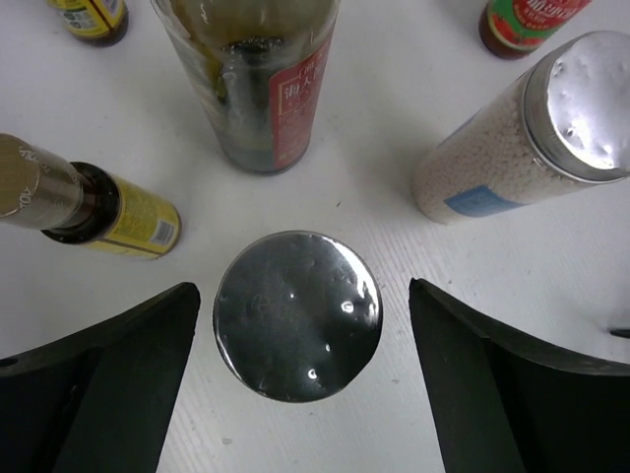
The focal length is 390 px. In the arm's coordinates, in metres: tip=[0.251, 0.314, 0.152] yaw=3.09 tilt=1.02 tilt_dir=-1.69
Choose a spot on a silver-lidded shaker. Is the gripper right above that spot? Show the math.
Silver-lidded shaker: pixel (297, 330)
Where the gripper would land: (303, 289)
Error right in the picture: about -0.003 m
Error up in the picture: about -0.014 m
Picture right, in the arm's axes = (cos(yaw), sin(yaw)) = (cos(3.09), sin(3.09)) = (-0.999, 0.052)
Picture up, in the arm's axes = (-sin(yaw), cos(yaw)) = (-0.052, -0.999)
Move = error right * picture right + error up * picture up = -0.003 * (-0.999, 0.052) + (-0.014) * (-0.052, -0.999) = (0.004, 0.014) m
Target = tip + move = (0.251, 0.314) + (0.004, 0.014) = (0.255, 0.328) m
Length of the move = sqrt(0.004^2 + 0.014^2) = 0.015 m
Lined up (within 0.02 m)? 0.015 < 0.02, so yes
